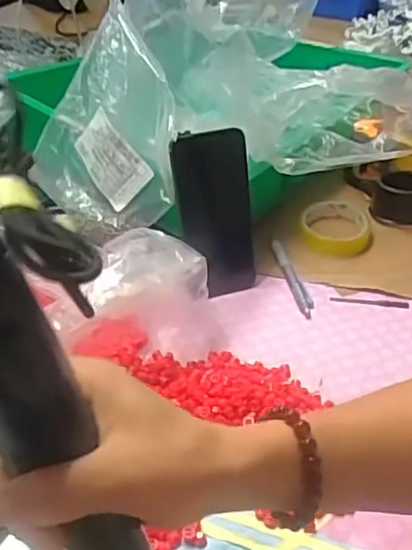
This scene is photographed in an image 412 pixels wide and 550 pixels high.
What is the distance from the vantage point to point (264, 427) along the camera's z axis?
10.90 inches

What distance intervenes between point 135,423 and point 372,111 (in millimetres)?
682

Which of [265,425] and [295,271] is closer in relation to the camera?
[265,425]

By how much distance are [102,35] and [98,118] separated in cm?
9.1

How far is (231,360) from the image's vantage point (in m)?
0.57

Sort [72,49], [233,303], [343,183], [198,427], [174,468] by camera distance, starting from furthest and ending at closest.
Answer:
[72,49]
[343,183]
[233,303]
[198,427]
[174,468]

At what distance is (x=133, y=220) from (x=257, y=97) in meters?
0.26

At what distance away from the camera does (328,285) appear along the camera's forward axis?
2.184 feet

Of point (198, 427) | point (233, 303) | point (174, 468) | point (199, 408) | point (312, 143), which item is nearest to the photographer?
point (174, 468)

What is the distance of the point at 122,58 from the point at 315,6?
3.559 ft

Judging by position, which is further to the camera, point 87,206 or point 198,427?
point 87,206

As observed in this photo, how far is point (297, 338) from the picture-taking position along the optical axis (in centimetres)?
60.5

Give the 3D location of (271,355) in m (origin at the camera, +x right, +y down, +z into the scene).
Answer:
(0.063, 0.078, 0.589)

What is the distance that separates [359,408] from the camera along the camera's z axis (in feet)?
0.99

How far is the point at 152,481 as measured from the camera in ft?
0.72

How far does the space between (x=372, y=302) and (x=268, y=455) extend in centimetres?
41.3

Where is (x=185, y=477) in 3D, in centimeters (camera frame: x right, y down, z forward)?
(-0.8, 7.8, 22.9)

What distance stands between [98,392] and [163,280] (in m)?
0.28

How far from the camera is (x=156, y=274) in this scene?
1.700 feet

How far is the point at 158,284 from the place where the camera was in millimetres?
516

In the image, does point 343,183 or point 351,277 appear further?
point 343,183

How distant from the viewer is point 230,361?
0.57 meters

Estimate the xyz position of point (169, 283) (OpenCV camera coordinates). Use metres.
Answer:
(-0.031, 0.008, 0.527)
